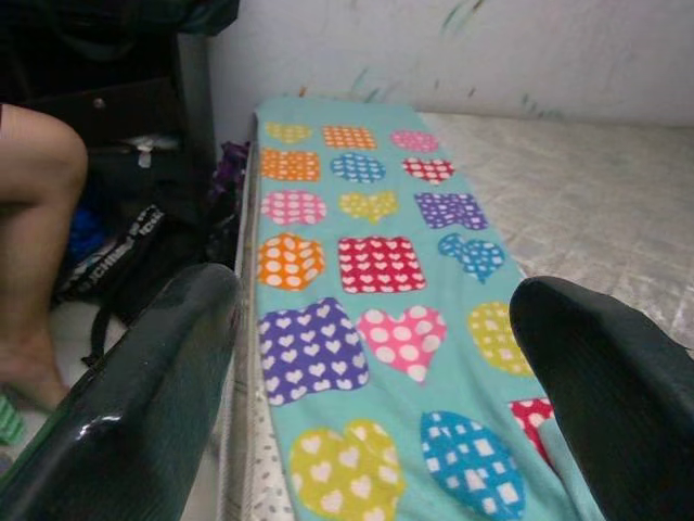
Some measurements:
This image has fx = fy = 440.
[INFO] the surface at 298,445 observed depth (m): 0.459
[INFO] true distance the surface at 381,388 to the surface at 453,450 (m): 0.108
[INFO] the surface at 193,137 to the surface at 25,283 dist (m): 0.467
